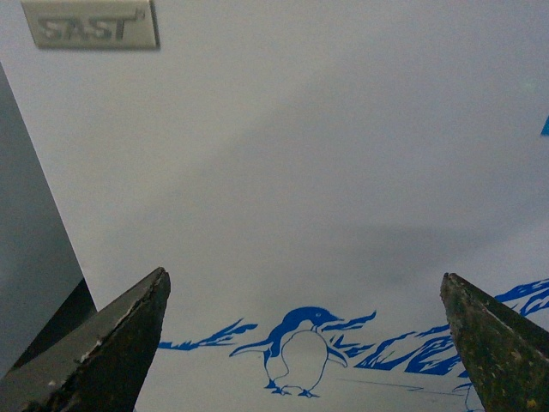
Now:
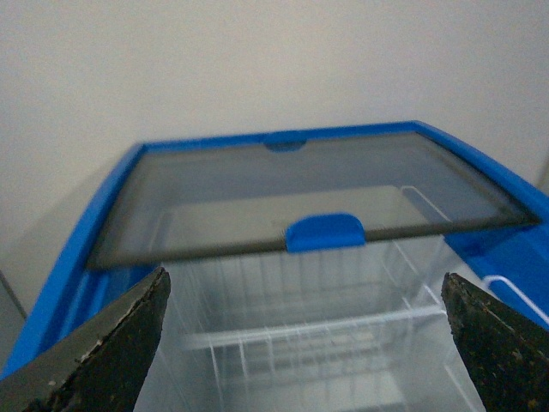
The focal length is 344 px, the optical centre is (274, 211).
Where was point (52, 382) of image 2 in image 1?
on the gripper
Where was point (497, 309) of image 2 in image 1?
on the gripper
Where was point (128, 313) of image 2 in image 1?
on the gripper
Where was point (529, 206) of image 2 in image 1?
out of view
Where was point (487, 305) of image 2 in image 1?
on the gripper
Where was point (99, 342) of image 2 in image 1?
on the gripper
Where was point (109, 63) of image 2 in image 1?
out of view
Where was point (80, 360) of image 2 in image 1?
on the gripper
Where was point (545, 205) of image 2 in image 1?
out of view
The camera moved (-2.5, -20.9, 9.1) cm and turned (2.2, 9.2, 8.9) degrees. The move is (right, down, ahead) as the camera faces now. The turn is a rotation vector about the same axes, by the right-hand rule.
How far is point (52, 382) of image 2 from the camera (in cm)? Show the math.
In image 1: it moves with the camera, so can't triangulate
Depth by eye ≈ 5.9 cm
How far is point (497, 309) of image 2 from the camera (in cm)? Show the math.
In image 1: it moves with the camera, so can't triangulate
Depth by eye ≈ 8.1 cm
